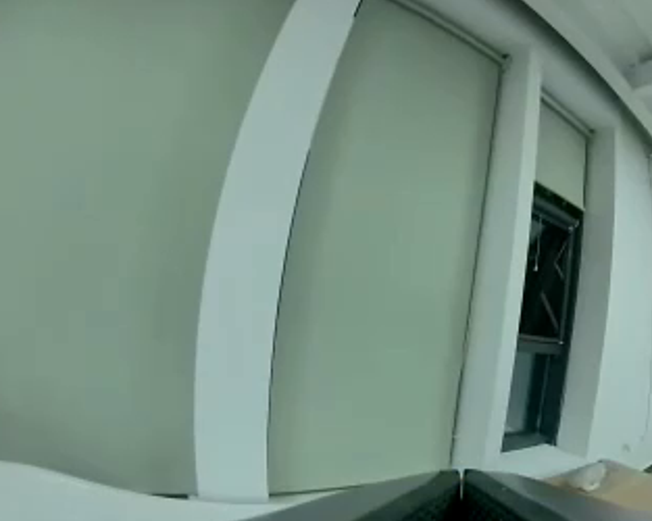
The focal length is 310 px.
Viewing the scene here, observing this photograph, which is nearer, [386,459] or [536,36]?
[386,459]

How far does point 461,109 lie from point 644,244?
64.72 inches

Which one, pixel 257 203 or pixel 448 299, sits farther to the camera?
pixel 448 299

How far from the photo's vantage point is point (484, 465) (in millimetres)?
1004

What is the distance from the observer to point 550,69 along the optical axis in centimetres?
137.1

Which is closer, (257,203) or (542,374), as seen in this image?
(257,203)

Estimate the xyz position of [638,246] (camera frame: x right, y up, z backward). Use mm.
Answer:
(2023, 186, -1424)

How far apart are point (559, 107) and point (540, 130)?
274mm

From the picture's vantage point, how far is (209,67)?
1126 mm

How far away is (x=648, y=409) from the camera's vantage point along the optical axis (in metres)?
1.350

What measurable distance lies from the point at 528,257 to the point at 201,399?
1.798m

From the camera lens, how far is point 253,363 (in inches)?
36.24

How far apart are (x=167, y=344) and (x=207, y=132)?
0.683 metres

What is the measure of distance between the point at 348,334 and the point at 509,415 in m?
1.289

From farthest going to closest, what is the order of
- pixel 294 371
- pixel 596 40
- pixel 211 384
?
1. pixel 596 40
2. pixel 294 371
3. pixel 211 384

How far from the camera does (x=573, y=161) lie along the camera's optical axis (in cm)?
158.2

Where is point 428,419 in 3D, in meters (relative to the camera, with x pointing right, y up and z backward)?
(0.393, -0.675, -1.177)

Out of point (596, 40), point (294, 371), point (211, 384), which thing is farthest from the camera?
point (596, 40)

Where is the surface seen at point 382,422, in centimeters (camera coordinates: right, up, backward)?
(18.7, -63.1, -113.6)

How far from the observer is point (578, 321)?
4.778ft

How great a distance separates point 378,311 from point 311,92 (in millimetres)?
792

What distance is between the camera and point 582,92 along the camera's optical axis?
1393 mm

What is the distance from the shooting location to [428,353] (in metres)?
1.212
